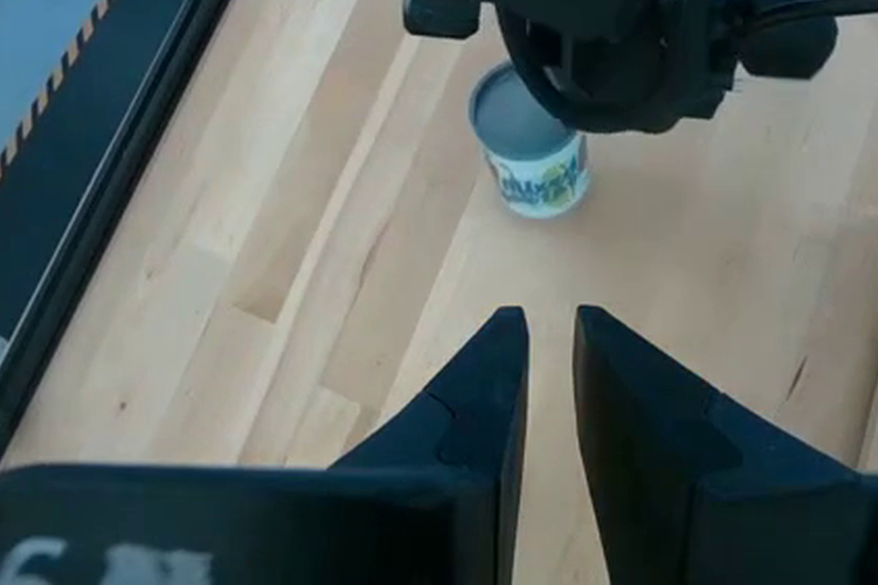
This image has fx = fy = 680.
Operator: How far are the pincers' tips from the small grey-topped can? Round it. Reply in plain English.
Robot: Looks like 27 cm.
